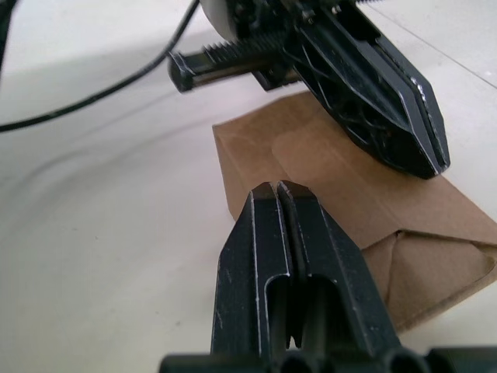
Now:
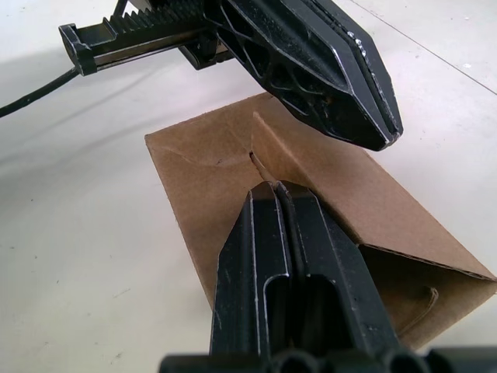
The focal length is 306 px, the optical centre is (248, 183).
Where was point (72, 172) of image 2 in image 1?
[130, 166]
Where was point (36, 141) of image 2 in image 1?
[95, 138]
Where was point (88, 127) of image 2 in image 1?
[141, 126]
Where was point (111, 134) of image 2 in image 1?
[162, 133]
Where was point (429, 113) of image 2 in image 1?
[453, 117]
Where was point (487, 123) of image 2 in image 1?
out of view
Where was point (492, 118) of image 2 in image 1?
out of view
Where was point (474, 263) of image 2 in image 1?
out of view
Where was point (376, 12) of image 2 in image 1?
[400, 23]
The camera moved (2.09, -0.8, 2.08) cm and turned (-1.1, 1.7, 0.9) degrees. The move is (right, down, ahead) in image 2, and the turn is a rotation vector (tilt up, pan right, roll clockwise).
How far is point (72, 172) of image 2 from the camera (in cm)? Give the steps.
In image 1: (130, 166)
Lens distortion: small
Without the rotation = (130, 166) rotated by (1.1, -1.7, -0.9) degrees = (119, 162)
Shift in x = 119 - 72 = 47 px
Pixels from centre = 119 - 248 = -129 px
Depth = (focal length * move right - pixels from centre * move ahead) / shift = (306 * 2.09 - (-129) * 2.08) / 47 = (639.54 - (-268.32)) / 47 = 907.86 / 47 = 19.3 cm
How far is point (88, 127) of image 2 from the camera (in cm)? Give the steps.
In image 1: (141, 126)
Lens distortion: small
Without the rotation = (141, 126) rotated by (1.1, -1.7, -0.9) degrees = (129, 121)
Shift in x = 129 - 88 = 41 px
Pixels from centre = 129 - 248 = -119 px
Depth = (focal length * move right - pixels from centre * move ahead) / shift = (306 * 2.09 - (-119) * 2.08) / 41 = (639.54 - (-247.52)) / 41 = 887.06 / 41 = 21.6 cm
